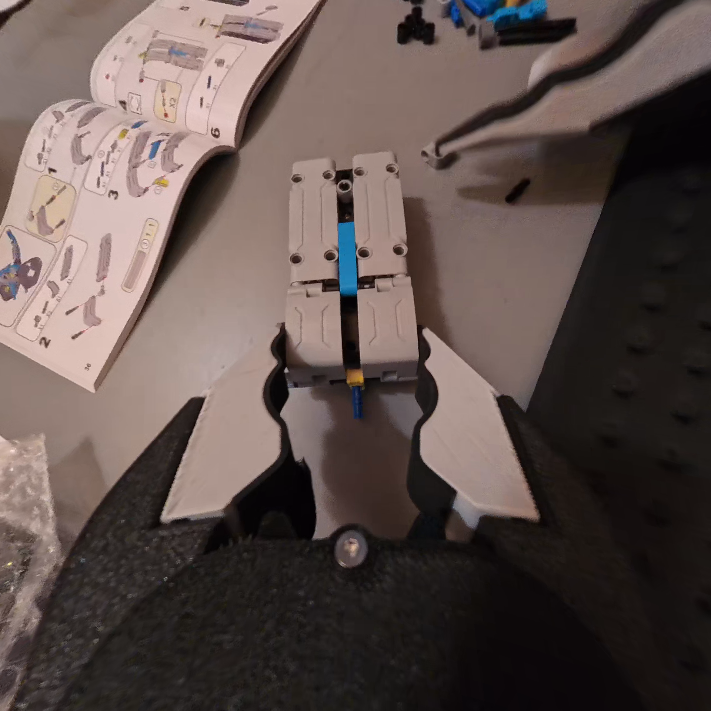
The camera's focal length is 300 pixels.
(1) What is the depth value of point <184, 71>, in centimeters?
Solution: 20.5 centimeters.
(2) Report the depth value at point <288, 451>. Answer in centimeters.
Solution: 7.4 centimeters.
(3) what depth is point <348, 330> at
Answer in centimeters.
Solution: 13.7 centimeters.
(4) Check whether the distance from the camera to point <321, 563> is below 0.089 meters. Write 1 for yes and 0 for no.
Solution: 1
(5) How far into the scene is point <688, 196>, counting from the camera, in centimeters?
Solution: 14.5 centimeters.
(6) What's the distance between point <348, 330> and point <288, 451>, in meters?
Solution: 0.073 meters.
